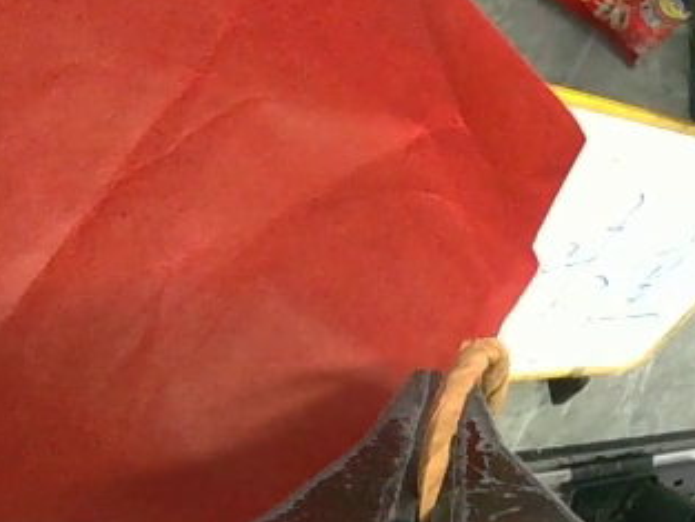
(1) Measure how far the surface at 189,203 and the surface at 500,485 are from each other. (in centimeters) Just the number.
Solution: 10.6
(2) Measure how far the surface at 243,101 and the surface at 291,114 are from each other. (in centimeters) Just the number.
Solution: 1.0
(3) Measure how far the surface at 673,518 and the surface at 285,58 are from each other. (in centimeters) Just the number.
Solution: 59.4
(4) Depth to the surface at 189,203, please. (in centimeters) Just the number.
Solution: 18.0
